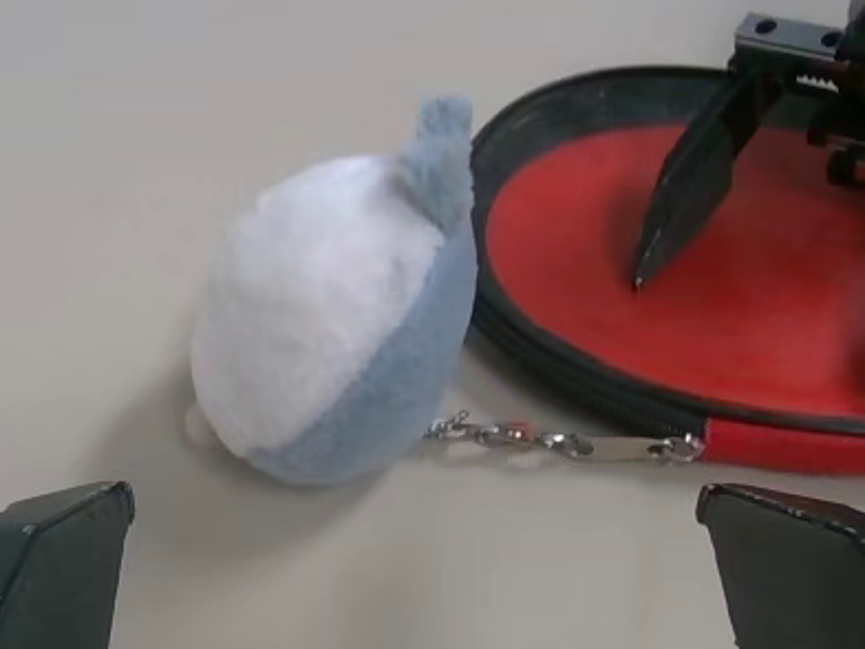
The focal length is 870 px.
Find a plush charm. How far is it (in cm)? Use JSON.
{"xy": [327, 345], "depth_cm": 19.4}
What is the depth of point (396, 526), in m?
0.235
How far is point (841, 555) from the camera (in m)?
0.076
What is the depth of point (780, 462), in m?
0.226
